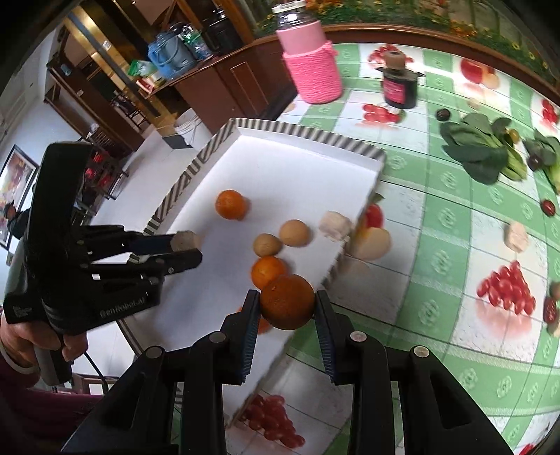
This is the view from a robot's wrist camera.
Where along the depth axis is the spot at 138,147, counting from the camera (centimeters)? 258.6 centimeters.
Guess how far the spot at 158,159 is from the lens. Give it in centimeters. 203.2 centimeters.
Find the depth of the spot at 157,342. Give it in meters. 0.213 meters.
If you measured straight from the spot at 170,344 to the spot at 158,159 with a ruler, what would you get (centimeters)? 248.0 centimeters.
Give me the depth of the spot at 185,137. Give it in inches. 59.6 inches.
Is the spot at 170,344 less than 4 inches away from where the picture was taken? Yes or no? No.
